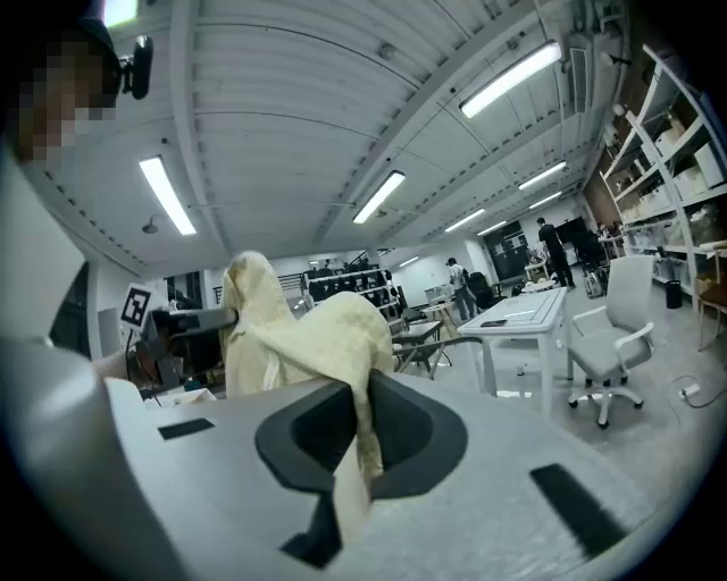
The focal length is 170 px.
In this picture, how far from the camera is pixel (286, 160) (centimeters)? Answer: ~161.2 cm
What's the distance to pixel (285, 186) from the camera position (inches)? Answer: ~79.0 in
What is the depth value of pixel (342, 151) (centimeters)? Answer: ~174.6 cm
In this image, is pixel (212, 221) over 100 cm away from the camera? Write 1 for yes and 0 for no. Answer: 1
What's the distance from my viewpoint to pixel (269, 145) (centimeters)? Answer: ~134.4 cm
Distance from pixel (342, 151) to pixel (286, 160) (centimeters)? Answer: ~66.7 cm
